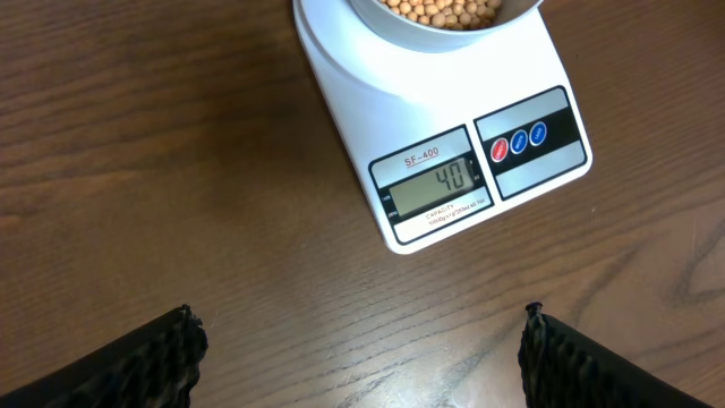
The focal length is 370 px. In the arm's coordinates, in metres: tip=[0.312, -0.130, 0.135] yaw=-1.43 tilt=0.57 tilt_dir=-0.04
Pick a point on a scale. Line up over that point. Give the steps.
Scale: pixel (459, 119)
Where the gripper would land: (337, 279)
Gap right in the image: about 0.072 m
Gap up in the image: about 0.101 m
Image right, in the arm's axes = (cos(yaw), sin(yaw)) = (cos(-1.43), sin(-1.43)) = (0.140, -0.990)
Image up, in the arm's axes = (-sin(yaw), cos(yaw)) = (0.990, 0.140)
Move = gap right * image right + gap up * image up = 0.072 * (0.140, -0.990) + 0.101 * (0.990, 0.140) = (0.110, -0.057) m
Goal = tip + move = (0.312, -0.130) + (0.110, -0.057) = (0.422, -0.187) m
Length of the move = sqrt(0.110^2 + (-0.057)^2) = 0.124 m
Lined up before the move (within 0.02 m)? 0.124 >= 0.02, so no
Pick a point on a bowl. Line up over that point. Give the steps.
Bowl: pixel (424, 39)
Where the gripper would land: (337, 279)
Gap right in the image: about 0.035 m
Gap up in the image: about 0.120 m
Image right, in the arm's axes = (cos(yaw), sin(yaw)) = (cos(-1.43), sin(-1.43)) = (0.140, -0.990)
Image up, in the arm's axes = (-sin(yaw), cos(yaw)) = (0.990, 0.140)
Move = gap right * image right + gap up * image up = 0.035 * (0.140, -0.990) + 0.120 * (0.990, 0.140) = (0.124, -0.018) m
Goal = tip + move = (0.312, -0.130) + (0.124, -0.018) = (0.436, -0.148) m
Length of the move = sqrt(0.124^2 + (-0.018)^2) = 0.125 m
Lined up before the move (within 0.02 m)? 0.125 >= 0.02, so no
